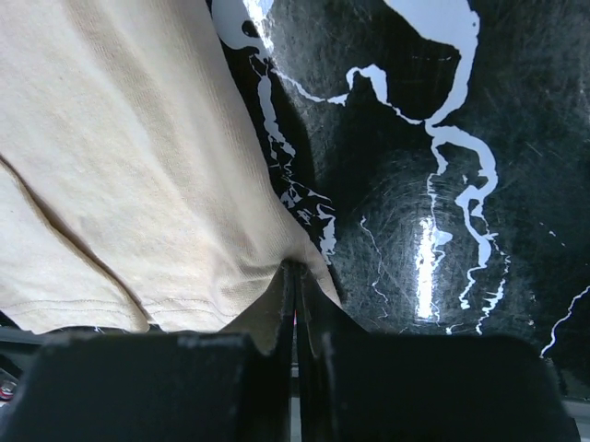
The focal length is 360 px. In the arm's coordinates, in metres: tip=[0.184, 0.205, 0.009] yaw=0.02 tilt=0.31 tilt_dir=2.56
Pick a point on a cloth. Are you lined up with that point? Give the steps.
Cloth: at (144, 215)
Where the gripper would land: (294, 270)
Gap right in the picture ≈ -0.062 m
Gap up in the picture ≈ 0.020 m
Picture right, in the arm's axes = (cos(yaw), sin(yaw)) = (cos(0.02), sin(0.02)) = (1.000, 0.020)
Picture up, in the arm's axes = (-sin(yaw), cos(yaw)) = (-0.020, 1.000)
Move = gap right * picture right + gap up * picture up = -0.062 * (1.000, 0.020) + 0.020 * (-0.020, 1.000) = (-0.062, 0.019) m
New position = tip + move = (0.184, 0.205) + (-0.062, 0.019) = (0.122, 0.224) m
Length of the move = sqrt((-0.062)^2 + 0.019^2) = 0.065 m
Lined up (within 0.02 m)? 0.065 >= 0.02, so no
